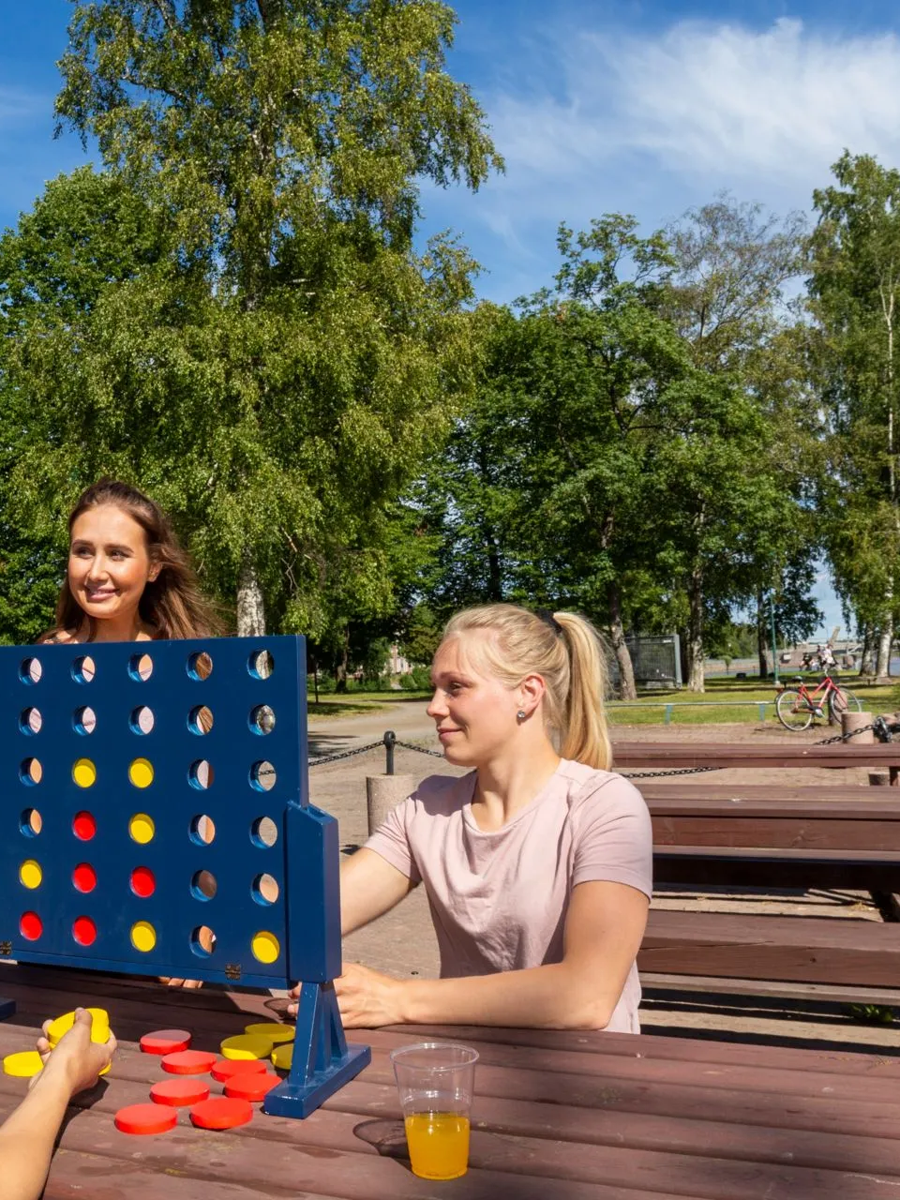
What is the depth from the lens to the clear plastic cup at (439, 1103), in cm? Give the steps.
Edges: (435, 1042), (428, 1179)
True size across the line of sight ≈ 18.2 cm
Size in pixels = √((435 - 428)² + (1179 - 1042)²) = 137 px
Focal length ≈ 1240 px
Distance from the camera = focal length × true size / size in pixels = 1240 × 18.2 / 137 = 164.7 cm
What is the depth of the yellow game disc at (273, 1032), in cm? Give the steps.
Edges: (245, 1033), (295, 1033)
True size across the line of sight ≈ 8.4 cm
Size in pixels = 295 - 245 = 50 px
Distance from the camera = focal length × true size / size in pixels = 1240 × 8.4 / 50 = 208.3 cm
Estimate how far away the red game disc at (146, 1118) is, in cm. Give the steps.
Edges: (115, 1118), (177, 1118)
True size across the line of sight ≈ 8.8 cm
Size in pixels = 177 - 115 = 62 px
Distance from the camera = focal length × true size / size in pixels = 1240 × 8.8 / 62 = 176.0 cm
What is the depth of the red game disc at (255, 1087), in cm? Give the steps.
Edges: (224, 1081), (272, 1089)
True size across the line of sight ≈ 7.1 cm
Size in pixels = √((272 - 224)² + (1089 - 1081)²) = 49 px
Distance from the camera = focal length × true size / size in pixels = 1240 × 7.1 / 49 = 179.7 cm
